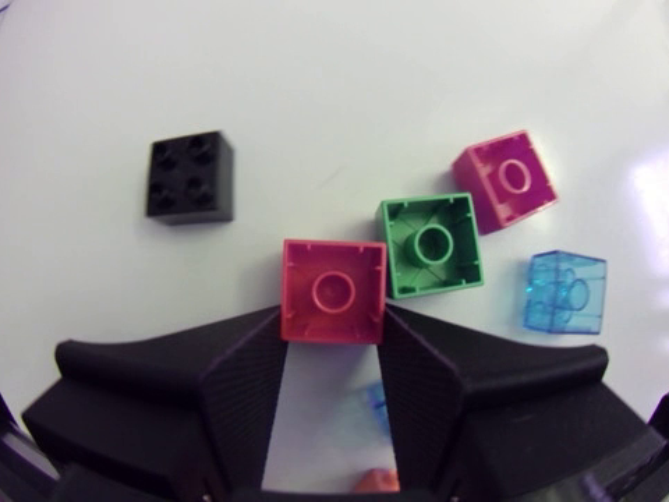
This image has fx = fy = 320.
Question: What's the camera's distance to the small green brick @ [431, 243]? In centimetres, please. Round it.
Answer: 11

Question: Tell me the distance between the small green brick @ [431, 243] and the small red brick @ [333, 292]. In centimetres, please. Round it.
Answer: 4

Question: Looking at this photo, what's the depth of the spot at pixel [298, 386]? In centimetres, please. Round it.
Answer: 11

